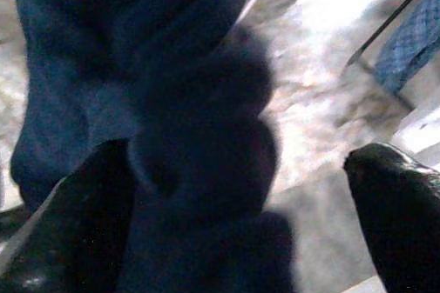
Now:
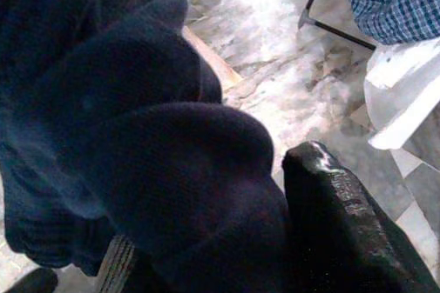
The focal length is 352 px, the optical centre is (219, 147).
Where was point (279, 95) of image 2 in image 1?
[307, 121]
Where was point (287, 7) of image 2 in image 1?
[342, 42]
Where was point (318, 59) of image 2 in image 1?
[355, 100]
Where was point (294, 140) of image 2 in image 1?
[307, 167]
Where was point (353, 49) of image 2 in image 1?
[392, 102]
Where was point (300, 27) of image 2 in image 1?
[348, 64]
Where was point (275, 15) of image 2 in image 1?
[329, 45]
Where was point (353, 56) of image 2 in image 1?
[389, 108]
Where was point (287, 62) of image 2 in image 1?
[325, 92]
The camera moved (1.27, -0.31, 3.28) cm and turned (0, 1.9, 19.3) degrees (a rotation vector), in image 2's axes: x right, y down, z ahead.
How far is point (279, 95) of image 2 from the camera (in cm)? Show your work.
Match in image 1: (307, 121)
Lens distortion: small
With the camera's turn undone = (307, 121) rotated by (0, -1.9, -19.3) degrees = (282, 96)
Shift in x = 282 − 279 = 3 px, too small to triangulate
Estimated depth ≈ 104.6 cm
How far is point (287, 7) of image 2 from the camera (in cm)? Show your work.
Match in image 1: (342, 42)
Lens distortion: small
With the camera's turn undone = (342, 42) rotated by (0, -1.9, -19.3) degrees = (288, 10)
Shift in y = 10 − 7 = 3 px, too small to triangulate
Estimated depth ≈ 127.2 cm
